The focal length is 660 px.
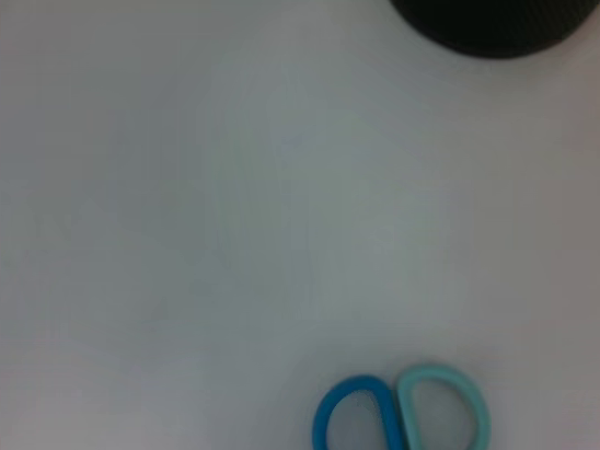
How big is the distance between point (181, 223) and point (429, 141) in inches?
3.44

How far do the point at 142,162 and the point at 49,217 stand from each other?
0.04 m

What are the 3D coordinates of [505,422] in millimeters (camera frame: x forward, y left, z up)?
(206, -63, -61)

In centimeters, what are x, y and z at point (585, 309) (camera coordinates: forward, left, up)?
(21.3, -9.0, -2.7)

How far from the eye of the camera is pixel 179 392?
0.681ft

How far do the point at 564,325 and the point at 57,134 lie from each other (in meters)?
0.18

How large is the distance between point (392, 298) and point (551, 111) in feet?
0.27

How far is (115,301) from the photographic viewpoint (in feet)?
0.70

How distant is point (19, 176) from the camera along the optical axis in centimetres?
22.2

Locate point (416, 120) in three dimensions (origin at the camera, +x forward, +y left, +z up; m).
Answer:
(0.225, -0.039, 0.035)

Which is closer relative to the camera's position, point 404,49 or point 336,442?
point 336,442

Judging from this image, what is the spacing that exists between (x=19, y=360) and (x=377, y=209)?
0.12 meters

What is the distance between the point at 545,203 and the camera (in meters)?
0.22

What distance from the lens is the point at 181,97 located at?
0.23 metres

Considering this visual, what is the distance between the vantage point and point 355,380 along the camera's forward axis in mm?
205

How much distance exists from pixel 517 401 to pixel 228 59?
146 mm

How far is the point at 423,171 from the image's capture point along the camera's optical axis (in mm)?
222

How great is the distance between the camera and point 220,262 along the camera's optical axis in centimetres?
21.6

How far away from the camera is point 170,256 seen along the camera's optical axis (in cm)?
21.6
